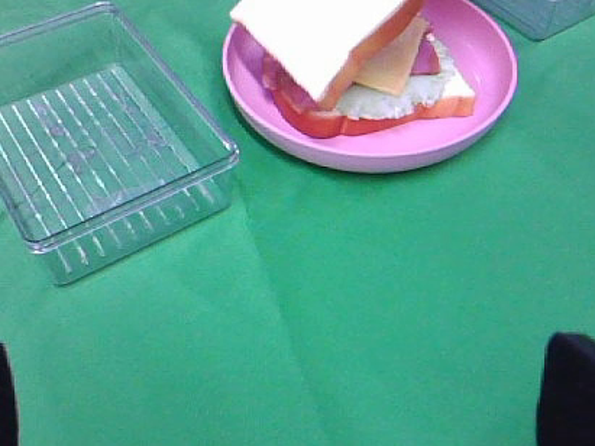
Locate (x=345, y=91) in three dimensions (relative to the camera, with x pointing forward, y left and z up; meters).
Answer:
(0.488, -0.033, 0.090)

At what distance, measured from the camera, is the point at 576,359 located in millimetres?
110

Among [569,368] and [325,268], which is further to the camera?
[325,268]

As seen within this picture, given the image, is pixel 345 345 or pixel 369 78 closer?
pixel 345 345

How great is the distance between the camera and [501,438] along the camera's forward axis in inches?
14.69

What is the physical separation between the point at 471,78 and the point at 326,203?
6.17 inches

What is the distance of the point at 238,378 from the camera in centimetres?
38.8

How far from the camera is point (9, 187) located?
468 mm

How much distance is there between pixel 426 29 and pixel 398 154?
0.119 meters

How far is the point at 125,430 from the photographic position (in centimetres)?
36.9

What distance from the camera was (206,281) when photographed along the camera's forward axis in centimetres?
42.7

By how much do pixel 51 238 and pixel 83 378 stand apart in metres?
0.078

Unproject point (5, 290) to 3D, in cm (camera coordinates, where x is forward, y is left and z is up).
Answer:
(42.0, 17.2, -4.0)

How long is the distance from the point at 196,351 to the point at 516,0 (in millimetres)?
385

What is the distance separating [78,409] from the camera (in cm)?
37.5

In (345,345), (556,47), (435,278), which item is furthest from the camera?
(556,47)

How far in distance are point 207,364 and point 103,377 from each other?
5.6cm

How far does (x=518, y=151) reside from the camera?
50.1cm

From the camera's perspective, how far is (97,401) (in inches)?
14.88

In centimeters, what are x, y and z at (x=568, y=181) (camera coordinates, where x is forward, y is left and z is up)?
(48.5, -18.0, 2.8)

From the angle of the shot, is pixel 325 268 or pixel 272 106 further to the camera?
pixel 272 106

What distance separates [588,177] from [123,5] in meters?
0.392

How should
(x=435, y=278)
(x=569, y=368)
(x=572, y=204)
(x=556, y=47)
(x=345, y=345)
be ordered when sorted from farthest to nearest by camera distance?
(x=556, y=47) → (x=572, y=204) → (x=435, y=278) → (x=345, y=345) → (x=569, y=368)
